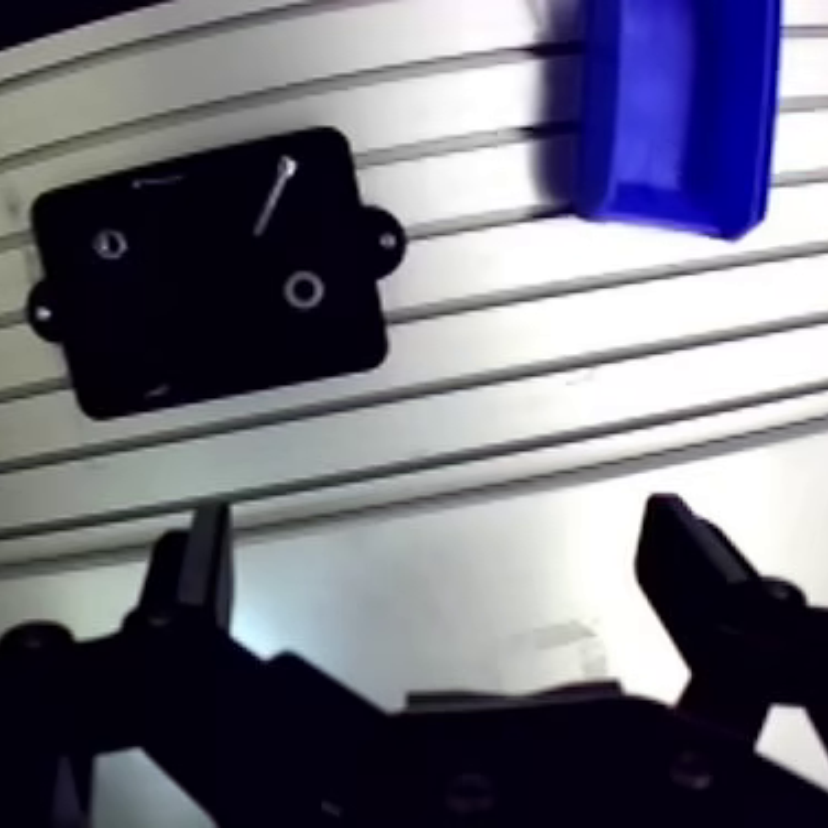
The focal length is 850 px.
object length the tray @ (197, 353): 9.5 inches
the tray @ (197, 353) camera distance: 20.7 inches
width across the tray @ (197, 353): 5.9 inches
